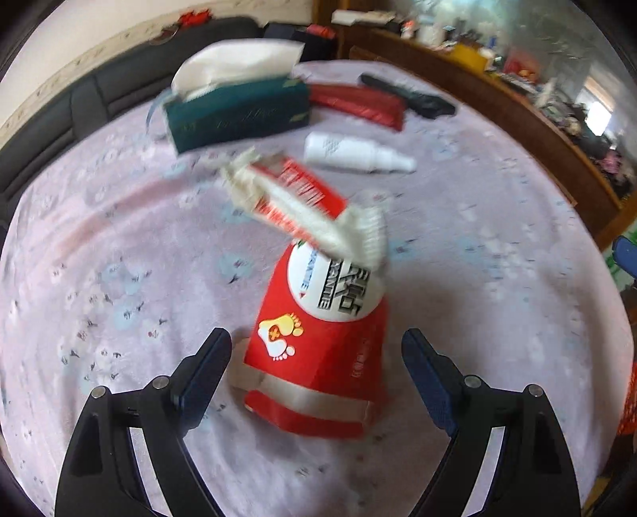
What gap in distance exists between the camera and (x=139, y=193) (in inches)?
6.40

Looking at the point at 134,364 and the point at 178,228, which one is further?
the point at 178,228

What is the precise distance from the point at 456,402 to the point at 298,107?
26.4 centimetres

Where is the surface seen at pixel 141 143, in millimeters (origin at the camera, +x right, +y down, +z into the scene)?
(-220, -153, 220)

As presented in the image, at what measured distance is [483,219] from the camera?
195 mm

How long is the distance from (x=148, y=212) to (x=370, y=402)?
0.212 metres

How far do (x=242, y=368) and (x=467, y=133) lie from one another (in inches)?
16.42

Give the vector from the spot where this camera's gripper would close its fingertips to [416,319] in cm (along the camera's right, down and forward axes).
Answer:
(6.3, 0.0, 1.3)

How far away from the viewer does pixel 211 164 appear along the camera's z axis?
0.176 m

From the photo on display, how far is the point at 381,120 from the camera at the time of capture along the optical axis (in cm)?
25.2

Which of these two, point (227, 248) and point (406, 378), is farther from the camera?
point (227, 248)

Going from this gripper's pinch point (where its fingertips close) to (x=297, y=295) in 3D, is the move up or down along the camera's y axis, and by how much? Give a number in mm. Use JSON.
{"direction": "up", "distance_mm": 20}

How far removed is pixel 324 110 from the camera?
0.264 meters

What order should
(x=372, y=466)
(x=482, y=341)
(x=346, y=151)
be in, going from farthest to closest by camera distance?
(x=346, y=151) → (x=482, y=341) → (x=372, y=466)

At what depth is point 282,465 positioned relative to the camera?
3.79 inches

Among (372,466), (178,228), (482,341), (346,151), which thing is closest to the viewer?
(372,466)

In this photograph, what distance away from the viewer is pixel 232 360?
121mm

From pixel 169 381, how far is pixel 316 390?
0.062m

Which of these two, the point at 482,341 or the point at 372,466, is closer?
the point at 372,466

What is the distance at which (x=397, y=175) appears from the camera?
8.15 inches

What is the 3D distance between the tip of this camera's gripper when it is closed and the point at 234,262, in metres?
0.069

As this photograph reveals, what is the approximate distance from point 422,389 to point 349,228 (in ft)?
0.324

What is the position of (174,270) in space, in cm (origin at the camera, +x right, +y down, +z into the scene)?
(-9.7, 0.4, 14.7)

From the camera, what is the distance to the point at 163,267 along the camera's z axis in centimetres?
14.7

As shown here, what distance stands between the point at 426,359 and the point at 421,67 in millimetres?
815

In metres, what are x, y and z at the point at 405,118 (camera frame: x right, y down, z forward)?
(0.123, -0.203, 0.279)

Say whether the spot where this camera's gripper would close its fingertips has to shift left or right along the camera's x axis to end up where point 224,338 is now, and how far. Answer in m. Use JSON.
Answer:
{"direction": "left", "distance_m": 0.042}
